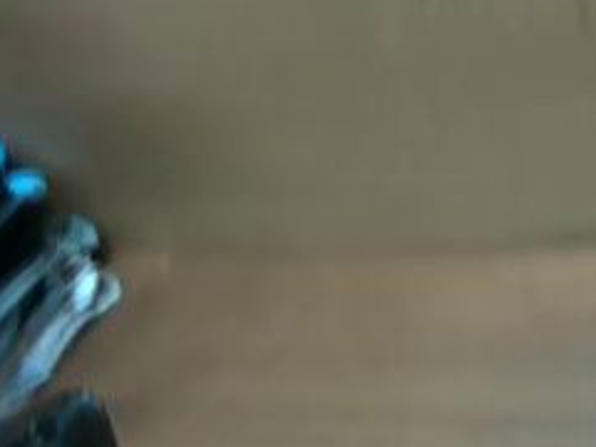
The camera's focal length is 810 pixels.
**Question:** i need the depth for pixel column 135, row 100
(in millimeters)
**Answer:** 702

**Question:** i need the depth for pixel column 418, row 281
(in millimeters)
**Answer:** 684

**Question:** i need the depth for pixel column 150, row 80
(in millimeters)
**Answer:** 679

**Question:** i need the depth for pixel column 430, row 346
(in millimeters)
**Answer:** 628

**Question:** i need the depth for pixel column 458, row 157
(in millimeters)
**Answer:** 624

**Question:** i need the depth for pixel column 120, row 98
(in millimeters)
**Answer:** 706

**Question:** Give an estimate of the distance between pixel column 120, row 98 and pixel column 458, row 157. (in millimeters)
**Answer:** 284

